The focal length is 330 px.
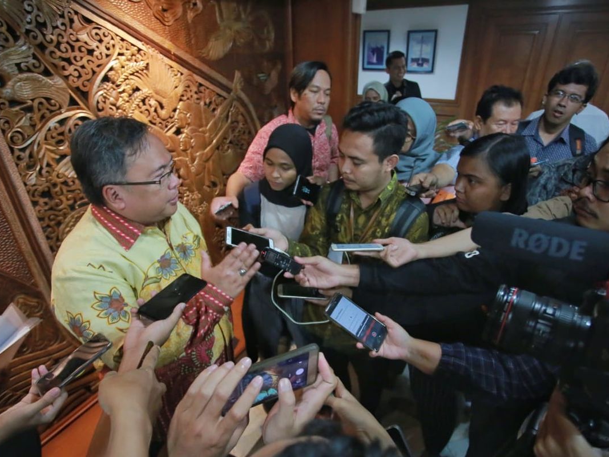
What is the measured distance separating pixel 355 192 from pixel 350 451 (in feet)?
3.18

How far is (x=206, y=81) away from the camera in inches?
74.9

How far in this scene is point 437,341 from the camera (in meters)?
1.24

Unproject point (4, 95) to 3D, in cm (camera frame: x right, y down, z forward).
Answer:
(-108, -48, 117)

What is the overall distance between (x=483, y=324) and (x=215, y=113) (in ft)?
5.82

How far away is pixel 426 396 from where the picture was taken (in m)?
1.27

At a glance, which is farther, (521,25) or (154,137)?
(521,25)

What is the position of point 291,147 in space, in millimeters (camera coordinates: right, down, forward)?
(-55, -351, 1426)

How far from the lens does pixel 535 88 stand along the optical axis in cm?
357

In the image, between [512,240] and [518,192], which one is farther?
[518,192]

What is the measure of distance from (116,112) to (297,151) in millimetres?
860

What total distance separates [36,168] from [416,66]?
408 centimetres

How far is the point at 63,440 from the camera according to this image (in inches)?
59.8

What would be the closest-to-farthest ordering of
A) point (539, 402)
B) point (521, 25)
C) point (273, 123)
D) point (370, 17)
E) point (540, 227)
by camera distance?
point (540, 227) < point (539, 402) < point (273, 123) < point (521, 25) < point (370, 17)

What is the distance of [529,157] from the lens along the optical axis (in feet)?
3.83

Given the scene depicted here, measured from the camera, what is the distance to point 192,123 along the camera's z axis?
74.0 inches

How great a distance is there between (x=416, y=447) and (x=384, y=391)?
30 centimetres

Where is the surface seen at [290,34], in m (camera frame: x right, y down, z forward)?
(-0.11, -1.42, 2.42)

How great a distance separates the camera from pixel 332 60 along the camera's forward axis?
247 centimetres

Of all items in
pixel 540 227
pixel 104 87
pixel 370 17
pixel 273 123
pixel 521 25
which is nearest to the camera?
pixel 540 227

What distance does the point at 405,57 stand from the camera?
4.06m

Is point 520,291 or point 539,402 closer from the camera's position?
point 520,291

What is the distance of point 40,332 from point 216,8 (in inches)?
73.8
